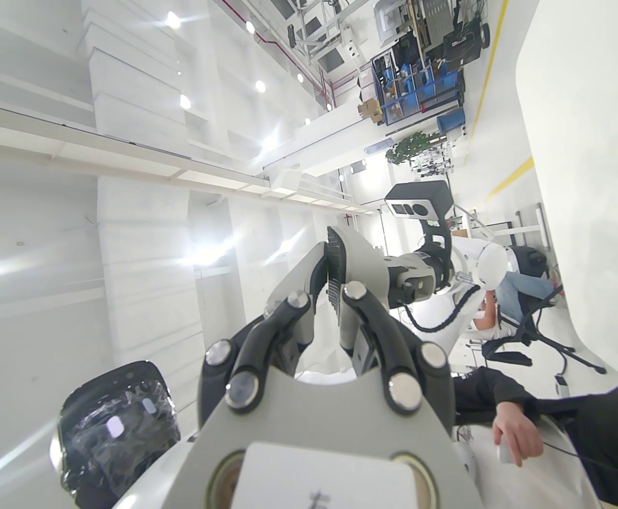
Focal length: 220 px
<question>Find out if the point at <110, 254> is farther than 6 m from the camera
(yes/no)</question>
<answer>no</answer>
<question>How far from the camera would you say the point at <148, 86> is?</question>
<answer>3.69 m</answer>
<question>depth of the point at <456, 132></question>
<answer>4.65 m</answer>
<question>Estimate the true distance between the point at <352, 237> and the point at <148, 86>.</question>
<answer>5.40 m</answer>
